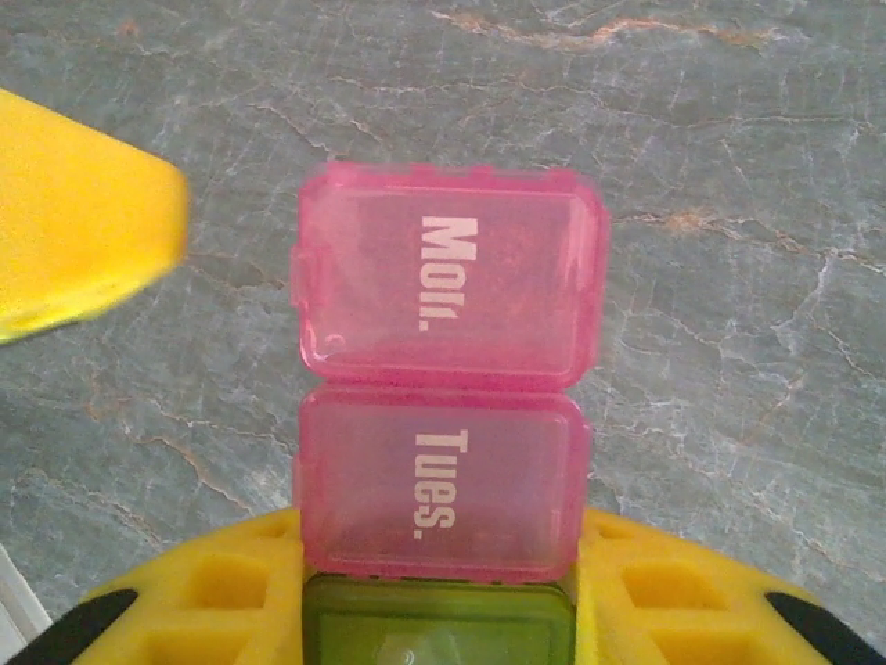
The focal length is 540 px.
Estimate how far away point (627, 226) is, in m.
0.256
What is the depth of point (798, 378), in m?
0.225
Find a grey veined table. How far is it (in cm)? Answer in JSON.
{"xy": [748, 180], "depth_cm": 24.8}
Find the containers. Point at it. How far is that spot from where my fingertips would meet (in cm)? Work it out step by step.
Where the fingertips would meet: pixel (450, 531), depth ≈ 9.3 cm
Containers: pixel (446, 402), depth ≈ 7.1 cm
Ahead = object depth - fingertip depth = 7.1 - 9.3 = -2.2 cm
Right of the fingertips ≈ -0.1 cm
Down from the fingertips ≈ -2.5 cm
Straight-line distance = √(ahead² + right² + down²) = √((-2.2)² + (-0.1)² + (-2.5)²) = 3.3 cm
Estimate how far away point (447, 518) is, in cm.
7.4
